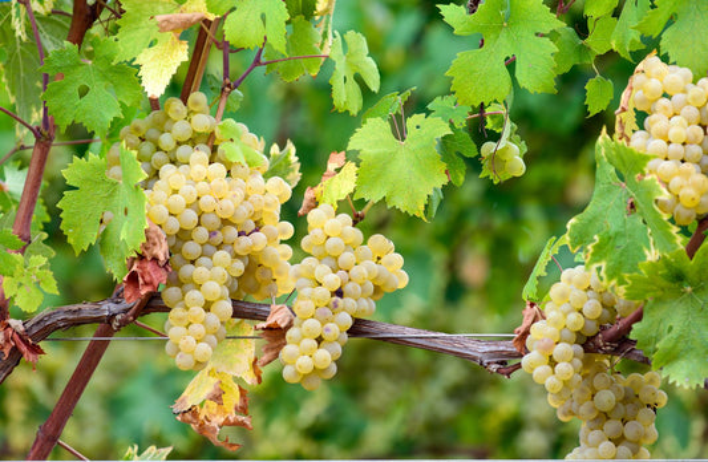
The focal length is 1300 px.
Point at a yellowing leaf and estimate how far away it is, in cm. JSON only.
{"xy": [161, 63], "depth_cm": 101.1}
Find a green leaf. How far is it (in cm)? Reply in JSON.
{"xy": [622, 214], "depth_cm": 85.3}
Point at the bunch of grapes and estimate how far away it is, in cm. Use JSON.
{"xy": [207, 223], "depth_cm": 96.5}
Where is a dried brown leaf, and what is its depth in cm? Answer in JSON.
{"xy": [214, 426], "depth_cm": 99.0}
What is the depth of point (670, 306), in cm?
85.3
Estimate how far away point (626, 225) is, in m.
0.851
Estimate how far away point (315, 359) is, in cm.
92.7
